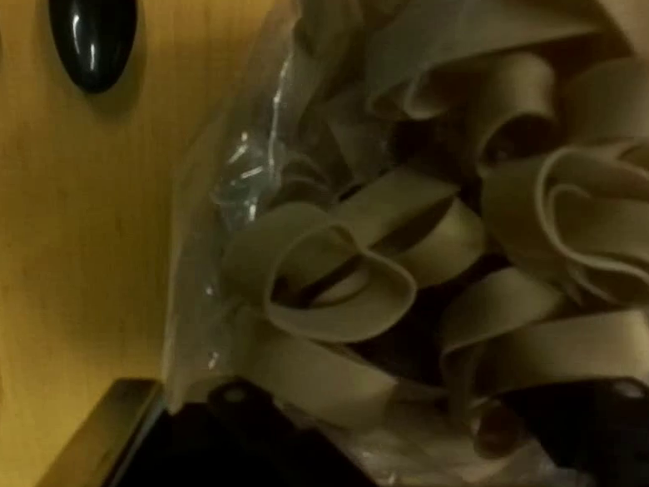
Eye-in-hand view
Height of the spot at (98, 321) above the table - 0.0 centimeters
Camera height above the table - 26.6 centimeters
